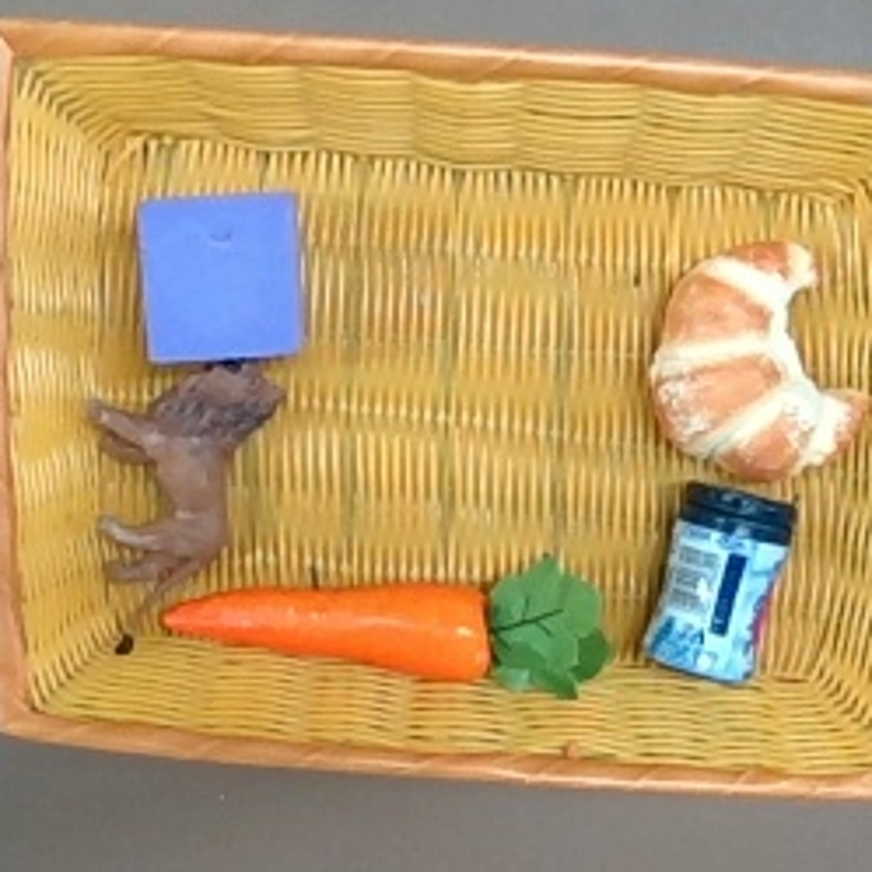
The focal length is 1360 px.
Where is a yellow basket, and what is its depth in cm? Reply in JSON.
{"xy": [506, 208], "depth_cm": 57.0}
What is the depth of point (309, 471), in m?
0.59
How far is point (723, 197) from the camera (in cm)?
56.8
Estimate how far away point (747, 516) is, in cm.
55.2
